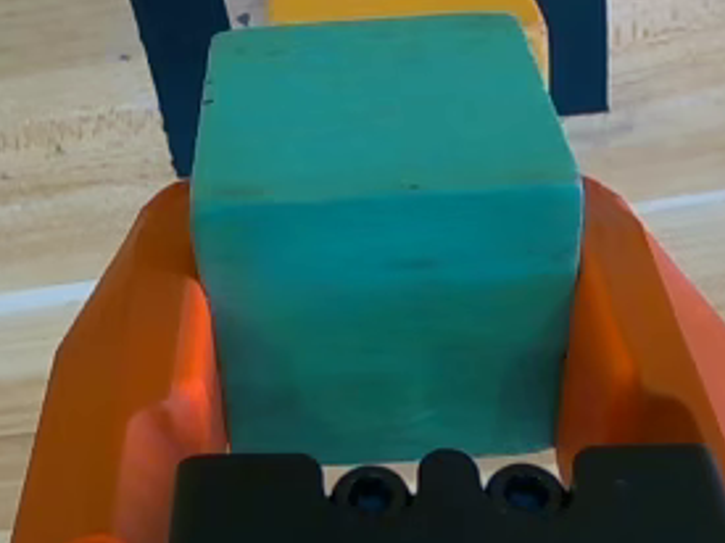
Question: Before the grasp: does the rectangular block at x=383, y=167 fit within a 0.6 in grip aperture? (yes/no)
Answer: no

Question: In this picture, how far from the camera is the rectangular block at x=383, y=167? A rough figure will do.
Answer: About 11 cm from the camera.

